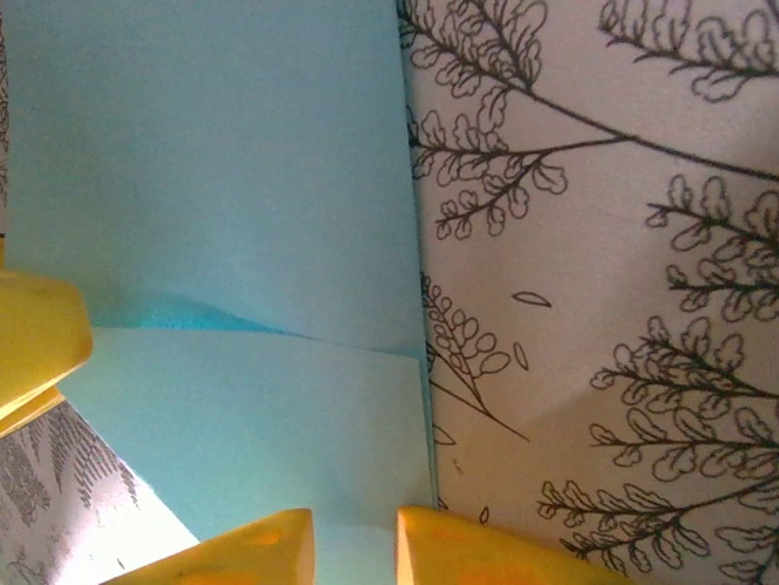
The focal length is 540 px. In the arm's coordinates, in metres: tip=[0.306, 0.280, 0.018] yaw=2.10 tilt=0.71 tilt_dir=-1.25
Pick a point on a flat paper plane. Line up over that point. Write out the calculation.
Flat paper plane: at (207, 165)
Where the gripper would land: (367, 523)
Offset right in the image: about -0.033 m
Offset up in the image: about 0.062 m
Image right, in the arm's axes = (cos(yaw), sin(yaw)) = (cos(2.10), sin(2.10)) = (-0.505, 0.863)
Image up, in the arm's axes = (-sin(yaw), cos(yaw)) = (-0.863, -0.505)
Move = offset right * image right + offset up * image up = -0.033 * (-0.505, 0.863) + 0.062 * (-0.863, -0.505) = (-0.037, -0.060) m
New position = tip + move = (0.306, 0.280) + (-0.037, -0.060) = (0.269, 0.220) m
Length of the move = sqrt((-0.037)^2 + (-0.060)^2) = 0.070 m
Lined up before the move (within 0.02 m)? 0.070 >= 0.02, so no
